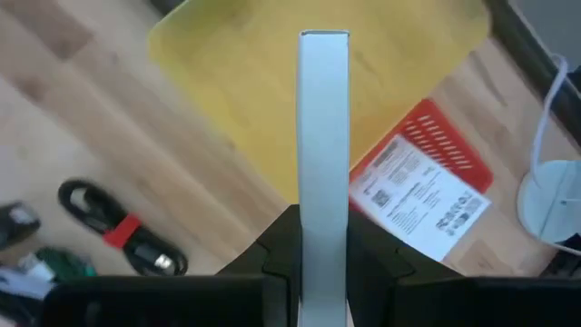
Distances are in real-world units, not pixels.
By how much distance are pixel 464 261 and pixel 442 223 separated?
0.419 ft

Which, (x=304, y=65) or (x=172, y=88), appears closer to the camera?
(x=304, y=65)

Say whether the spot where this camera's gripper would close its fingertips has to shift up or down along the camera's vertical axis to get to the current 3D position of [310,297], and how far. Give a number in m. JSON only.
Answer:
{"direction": "down", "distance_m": 0.021}

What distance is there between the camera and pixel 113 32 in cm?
27.2

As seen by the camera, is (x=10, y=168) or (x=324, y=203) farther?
(x=10, y=168)

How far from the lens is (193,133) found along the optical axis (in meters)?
0.29

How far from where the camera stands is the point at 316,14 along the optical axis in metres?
0.31

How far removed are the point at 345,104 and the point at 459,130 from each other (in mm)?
324

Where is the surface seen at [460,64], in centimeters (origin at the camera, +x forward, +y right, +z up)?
(34.5, 19.9, 11.8)

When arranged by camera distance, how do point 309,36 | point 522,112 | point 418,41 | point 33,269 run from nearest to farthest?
point 309,36 → point 33,269 → point 418,41 → point 522,112

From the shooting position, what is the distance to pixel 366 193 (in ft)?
0.98

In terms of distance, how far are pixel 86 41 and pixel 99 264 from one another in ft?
0.69

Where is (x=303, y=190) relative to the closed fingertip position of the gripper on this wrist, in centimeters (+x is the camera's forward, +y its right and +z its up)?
(-2.4, -0.7, 1.1)

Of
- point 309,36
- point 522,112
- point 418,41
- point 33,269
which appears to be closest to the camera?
point 309,36

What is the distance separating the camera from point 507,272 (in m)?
0.37

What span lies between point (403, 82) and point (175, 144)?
0.25 metres

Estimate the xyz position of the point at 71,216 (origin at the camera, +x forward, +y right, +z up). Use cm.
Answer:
(27.2, -20.5, -4.8)

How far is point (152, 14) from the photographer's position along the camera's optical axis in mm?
277

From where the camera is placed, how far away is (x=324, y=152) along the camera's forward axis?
0.08 m

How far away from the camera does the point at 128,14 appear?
0.27m

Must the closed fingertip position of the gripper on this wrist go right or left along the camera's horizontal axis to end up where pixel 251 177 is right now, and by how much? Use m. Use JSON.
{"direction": "left", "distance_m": 0.052}

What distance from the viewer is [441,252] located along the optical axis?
0.865 ft

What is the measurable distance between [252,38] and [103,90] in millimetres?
150

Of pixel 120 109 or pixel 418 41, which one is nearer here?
pixel 120 109

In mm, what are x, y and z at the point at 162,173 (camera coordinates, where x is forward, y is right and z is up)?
(286, -126, -7)

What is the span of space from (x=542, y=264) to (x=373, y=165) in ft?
0.93

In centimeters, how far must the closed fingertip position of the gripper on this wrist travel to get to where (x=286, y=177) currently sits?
20.2
